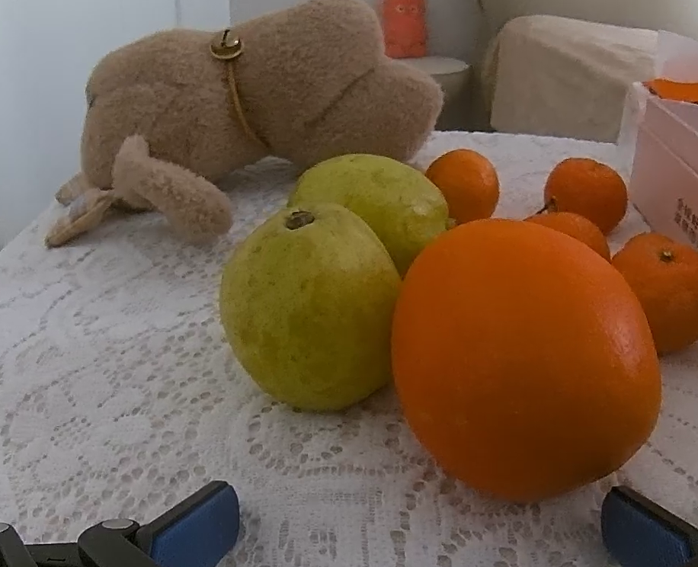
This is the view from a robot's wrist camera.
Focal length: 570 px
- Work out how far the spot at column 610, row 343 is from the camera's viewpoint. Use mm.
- 119 mm
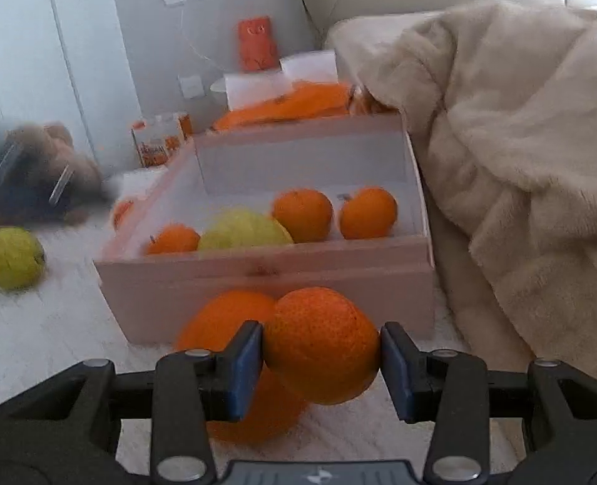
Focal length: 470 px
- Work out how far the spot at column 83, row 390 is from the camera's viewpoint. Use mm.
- 75 mm
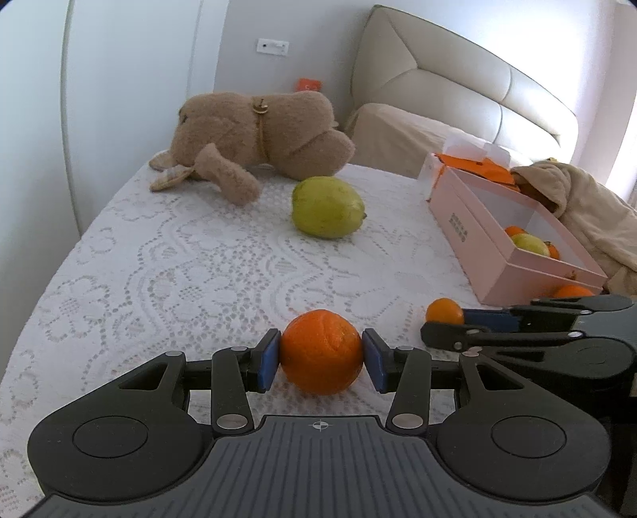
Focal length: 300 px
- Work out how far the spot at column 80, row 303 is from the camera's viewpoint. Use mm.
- 154 mm
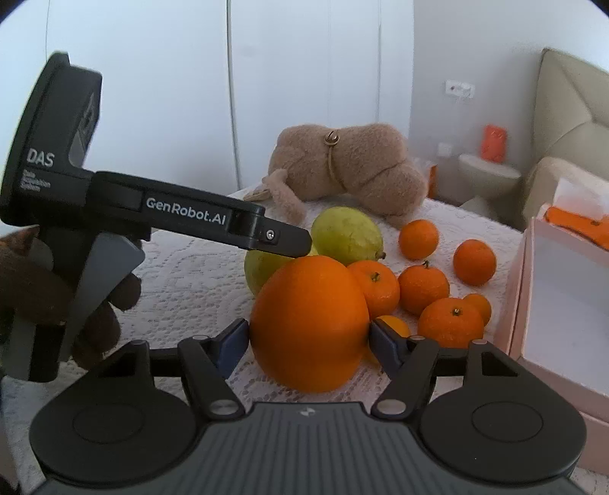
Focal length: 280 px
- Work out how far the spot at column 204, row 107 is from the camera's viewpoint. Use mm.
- 527 mm
